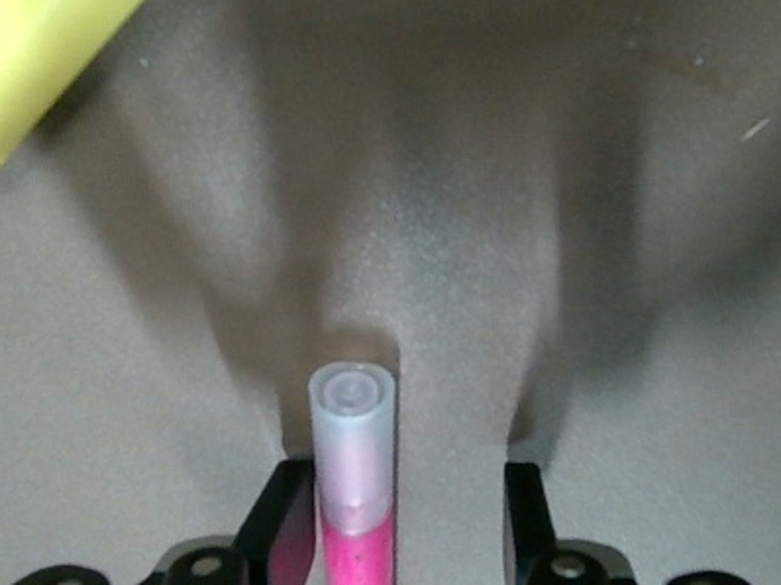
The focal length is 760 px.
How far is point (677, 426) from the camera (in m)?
0.152
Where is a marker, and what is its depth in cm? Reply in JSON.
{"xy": [354, 395], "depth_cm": 13.9}
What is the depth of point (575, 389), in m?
0.146
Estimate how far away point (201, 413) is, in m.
0.151
